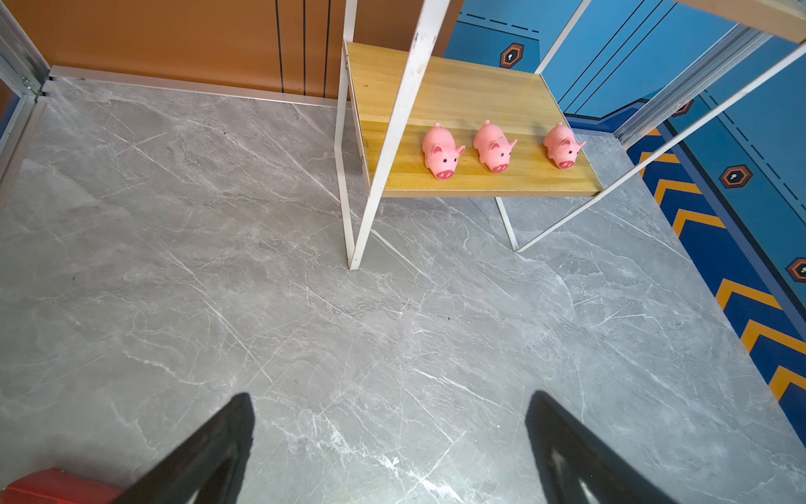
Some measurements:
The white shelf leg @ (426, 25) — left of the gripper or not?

No.

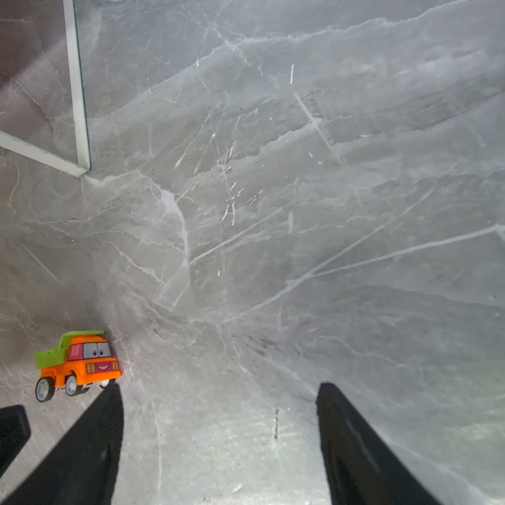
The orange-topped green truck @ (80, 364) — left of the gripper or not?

Yes.

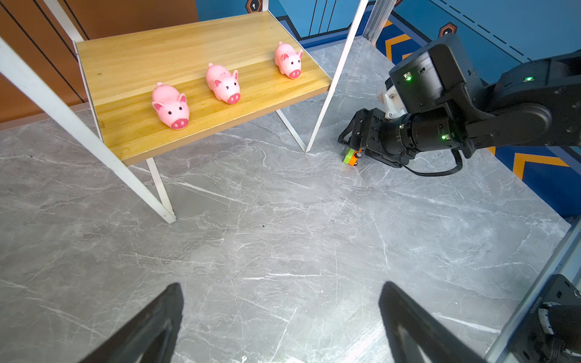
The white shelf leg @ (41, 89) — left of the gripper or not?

Yes.

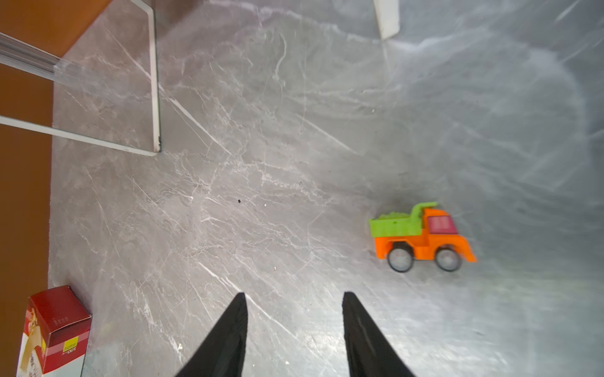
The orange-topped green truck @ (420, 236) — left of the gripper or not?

No.

